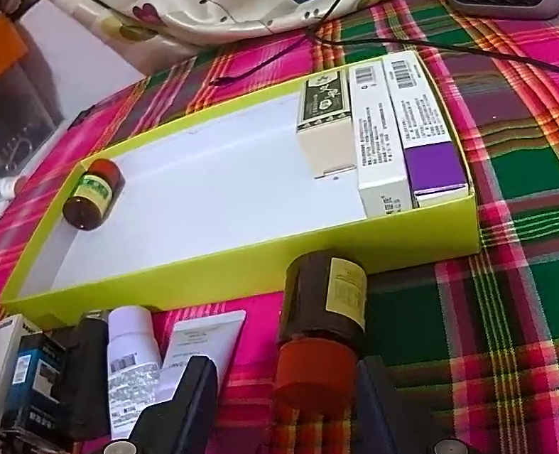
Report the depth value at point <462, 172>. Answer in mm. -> Estimated at 159mm.
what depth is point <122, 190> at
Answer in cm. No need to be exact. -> The depth is 34cm.
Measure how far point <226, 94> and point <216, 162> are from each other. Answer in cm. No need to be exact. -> Approximately 12cm.
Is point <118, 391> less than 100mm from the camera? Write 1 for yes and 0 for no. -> 0
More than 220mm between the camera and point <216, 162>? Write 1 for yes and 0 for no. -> 1
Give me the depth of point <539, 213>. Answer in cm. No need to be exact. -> Depth: 17cm.
